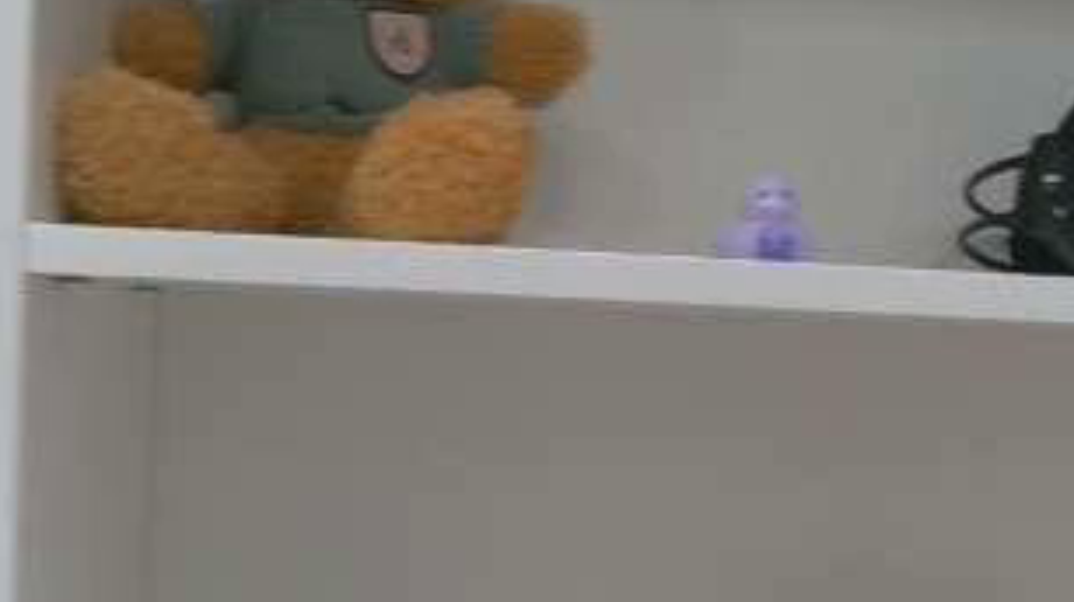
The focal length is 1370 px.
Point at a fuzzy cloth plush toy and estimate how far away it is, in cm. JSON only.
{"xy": [348, 99], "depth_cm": 64.4}
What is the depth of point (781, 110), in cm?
76.1
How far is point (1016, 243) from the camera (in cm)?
67.5
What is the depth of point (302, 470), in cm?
74.9
